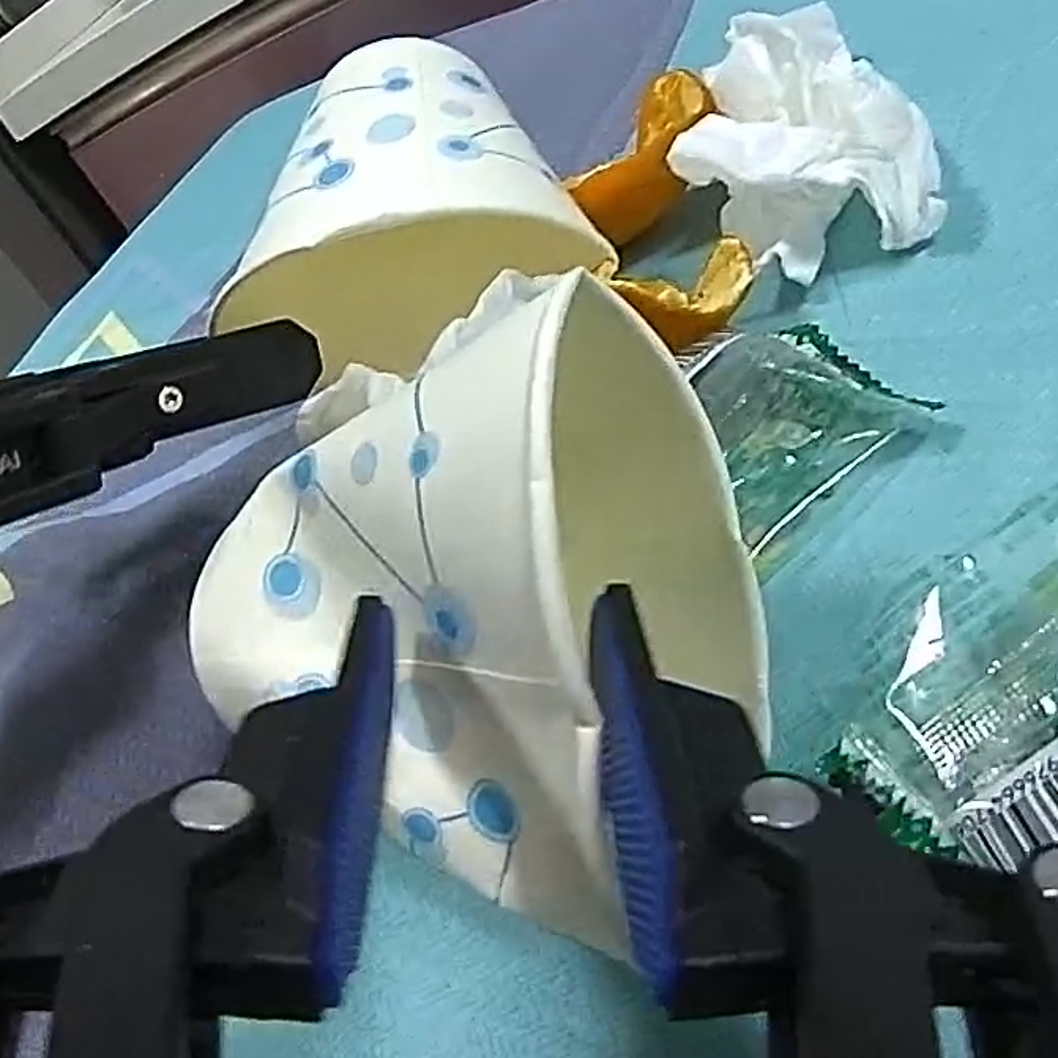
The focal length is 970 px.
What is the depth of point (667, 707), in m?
0.094
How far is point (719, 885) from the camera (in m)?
0.072
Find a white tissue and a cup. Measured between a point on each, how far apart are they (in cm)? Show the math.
White tissue: at (811, 123), depth ≈ 20.7 cm
Cup: at (409, 188), depth ≈ 19.6 cm
Gap across the image ≈ 9.2 cm
Depth gap = 20.7 - 19.6 = 1.1 cm
Straight-line distance = sqrt(gap across the image^2 + depth gap^2) = sqrt(9.2^2 + 1.1^2) = 9.3 cm
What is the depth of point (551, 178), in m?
0.208
